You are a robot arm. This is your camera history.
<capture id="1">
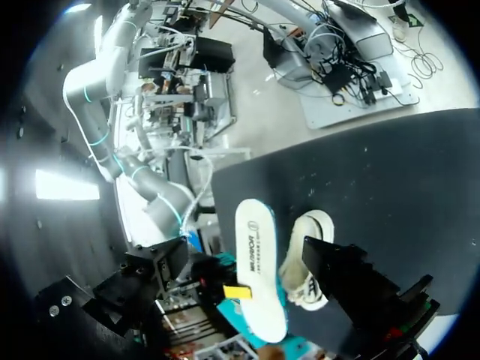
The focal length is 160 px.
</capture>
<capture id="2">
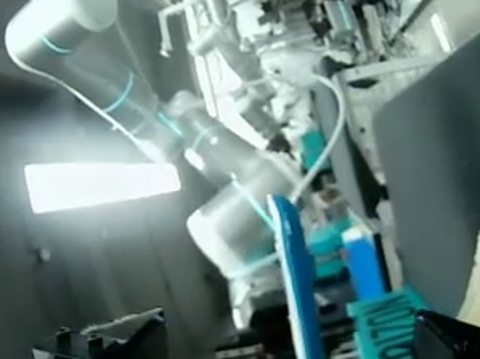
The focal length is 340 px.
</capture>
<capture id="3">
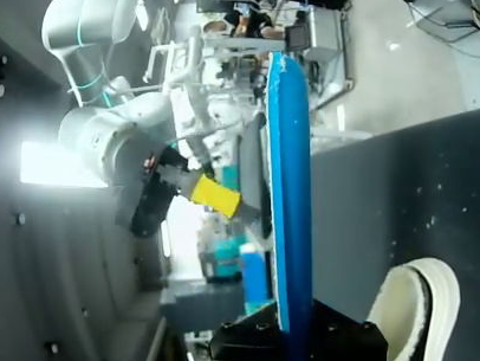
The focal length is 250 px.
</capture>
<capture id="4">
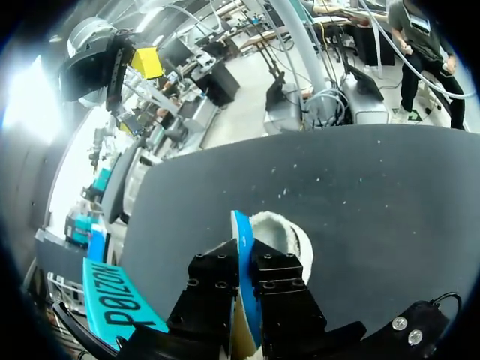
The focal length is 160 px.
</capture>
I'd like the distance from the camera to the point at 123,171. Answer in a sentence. The point at 123,171 sits about 95.7 cm away.
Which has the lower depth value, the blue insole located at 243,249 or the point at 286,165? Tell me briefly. The blue insole located at 243,249.
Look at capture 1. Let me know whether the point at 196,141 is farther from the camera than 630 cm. No.
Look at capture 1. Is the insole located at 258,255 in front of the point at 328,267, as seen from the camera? No.
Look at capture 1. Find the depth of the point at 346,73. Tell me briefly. Roughly 60.6 cm.
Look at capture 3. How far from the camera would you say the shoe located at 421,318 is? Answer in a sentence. It's roughly 14.6 cm from the lens.
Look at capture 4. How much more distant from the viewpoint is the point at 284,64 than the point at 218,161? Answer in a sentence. It's 146.1 cm farther away.
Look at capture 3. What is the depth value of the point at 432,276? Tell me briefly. Somewhere near 16.0 cm.
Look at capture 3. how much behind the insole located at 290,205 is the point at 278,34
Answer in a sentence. The point at 278,34 is farther by 202.3 cm.
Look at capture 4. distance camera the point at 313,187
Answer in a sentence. The camera is 17.8 cm from the point at 313,187.
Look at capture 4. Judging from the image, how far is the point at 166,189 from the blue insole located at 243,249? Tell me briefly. roughly 33.7 cm
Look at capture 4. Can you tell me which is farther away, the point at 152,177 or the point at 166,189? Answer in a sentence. The point at 152,177, it's more distant.
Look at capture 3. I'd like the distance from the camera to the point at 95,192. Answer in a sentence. That's 362.6 cm.
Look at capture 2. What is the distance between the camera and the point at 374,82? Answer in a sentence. It's roughly 129.9 cm from the lens.
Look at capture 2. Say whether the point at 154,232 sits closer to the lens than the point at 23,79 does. No.
